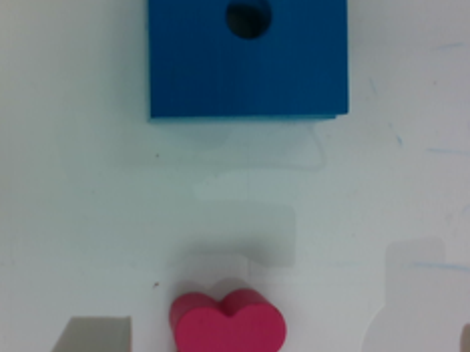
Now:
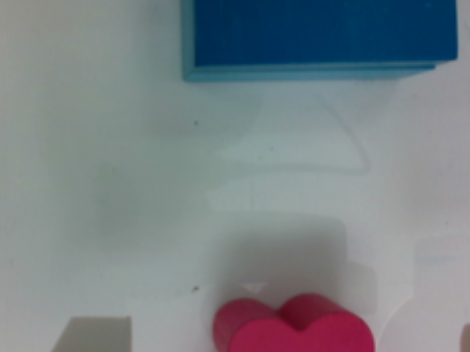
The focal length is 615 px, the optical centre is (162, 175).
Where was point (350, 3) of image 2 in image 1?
[267, 72]
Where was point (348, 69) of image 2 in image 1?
[269, 118]
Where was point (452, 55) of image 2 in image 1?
[344, 110]
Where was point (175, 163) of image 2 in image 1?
[140, 187]
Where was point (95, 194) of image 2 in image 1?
[78, 210]
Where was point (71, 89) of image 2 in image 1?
[60, 129]
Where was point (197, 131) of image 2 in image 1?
[158, 162]
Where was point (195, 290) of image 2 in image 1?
[156, 286]
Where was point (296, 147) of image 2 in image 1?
[235, 175]
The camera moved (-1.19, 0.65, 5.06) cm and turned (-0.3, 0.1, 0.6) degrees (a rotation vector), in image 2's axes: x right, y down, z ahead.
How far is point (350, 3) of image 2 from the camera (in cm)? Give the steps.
In image 1: (267, 72)
Lens distortion: small
Without the rotation = (267, 72) rotated by (0.3, -0.1, -0.6) degrees = (265, 68)
Disparity in x = 265 - 350 = -85 px
Pixels from centre = 265 - 162 = 103 px
Depth = (focal length × move right - pixels from centre × move ahead) / disparity = (615 × (-1.19) - 103 × 5.06) / (-85) = (-731.85 - 521.18) / (-85) = -1253.03 / (-85) = 14.7 cm
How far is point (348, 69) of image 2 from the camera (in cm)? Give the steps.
In image 1: (269, 118)
Lens distortion: small
Without the rotation = (269, 118) rotated by (0.3, -0.1, -0.6) degrees = (267, 114)
Disparity in x = 267 - 348 = -81 px
Pixels from centre = 267 - 162 = 105 px
Depth = (focal length × move right - pixels from centre × move ahead) / disparity = (615 × (-1.19) - 105 × 5.06) / (-81) = (-731.85 - 531.3) / (-81) = -1263.15 / (-81) = 15.6 cm
